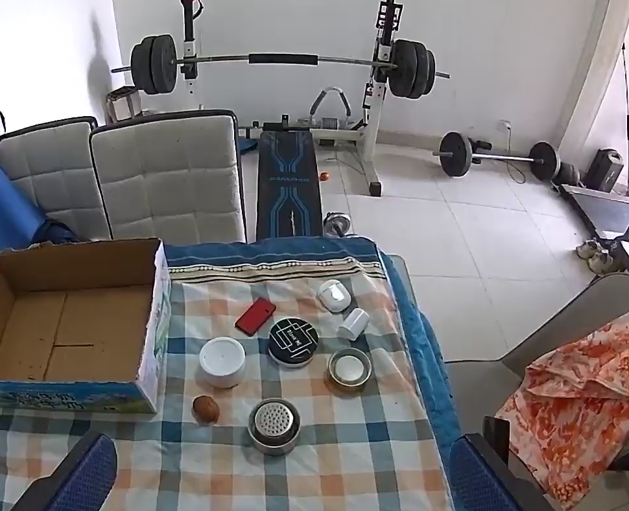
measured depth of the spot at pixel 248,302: 25.9 inches.
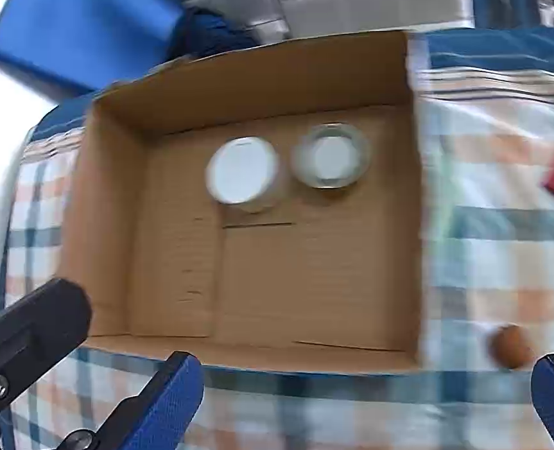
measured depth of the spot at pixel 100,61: 29.6 inches.
